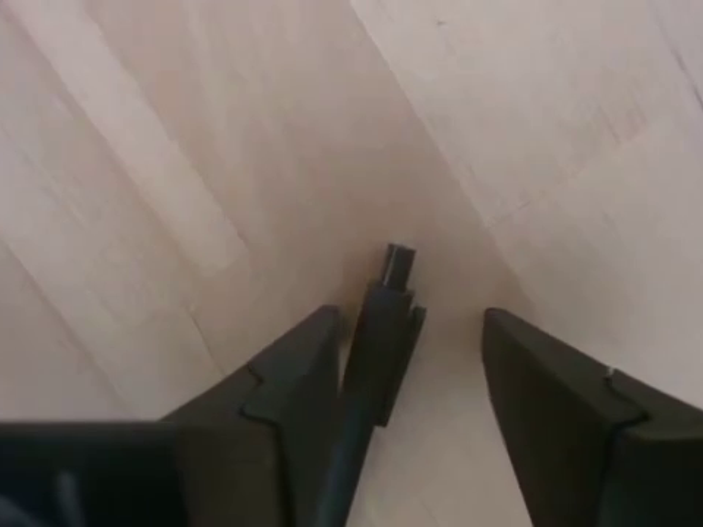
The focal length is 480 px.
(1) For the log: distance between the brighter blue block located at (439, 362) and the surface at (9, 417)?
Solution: not in this picture
(2) is there a thin black pen here
Yes or no?
Solution: yes
